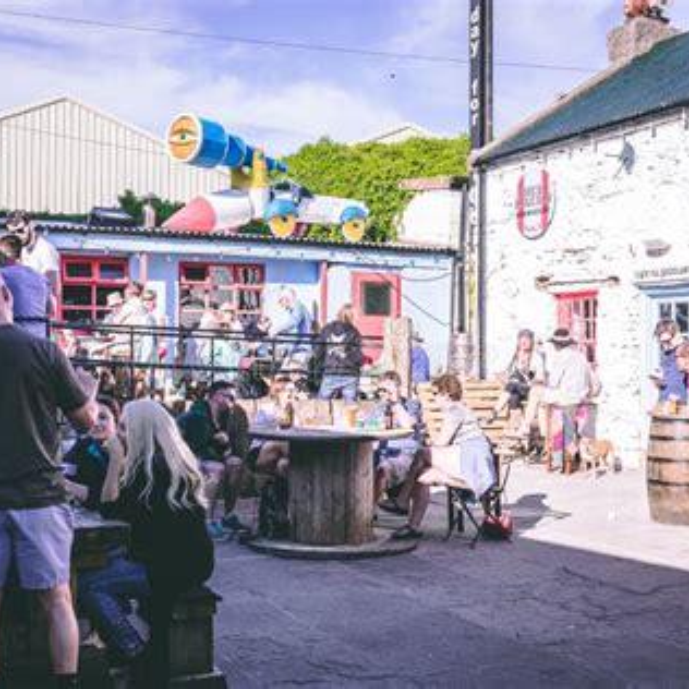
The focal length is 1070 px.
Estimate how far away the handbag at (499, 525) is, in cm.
866.4
